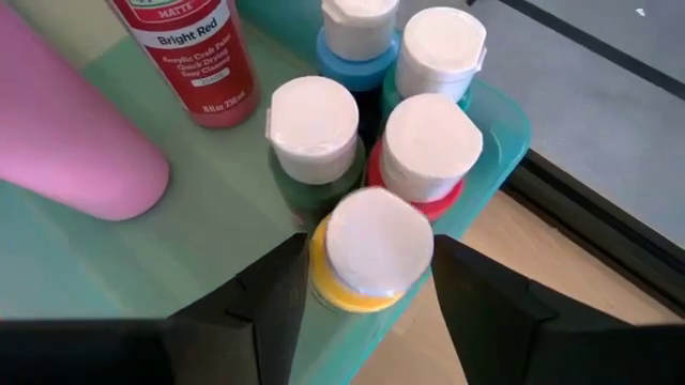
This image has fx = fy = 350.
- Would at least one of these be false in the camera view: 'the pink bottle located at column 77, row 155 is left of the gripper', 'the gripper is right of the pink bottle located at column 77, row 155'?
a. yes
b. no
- b
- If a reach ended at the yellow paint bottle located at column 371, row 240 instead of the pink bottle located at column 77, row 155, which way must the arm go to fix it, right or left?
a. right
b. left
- b
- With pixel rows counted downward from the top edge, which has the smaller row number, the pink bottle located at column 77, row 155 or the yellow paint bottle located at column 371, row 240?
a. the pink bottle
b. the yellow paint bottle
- a
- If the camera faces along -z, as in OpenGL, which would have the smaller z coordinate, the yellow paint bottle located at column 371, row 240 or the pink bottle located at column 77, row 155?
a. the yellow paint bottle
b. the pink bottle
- b
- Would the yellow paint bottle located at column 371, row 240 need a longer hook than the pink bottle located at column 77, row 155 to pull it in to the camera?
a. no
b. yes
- a
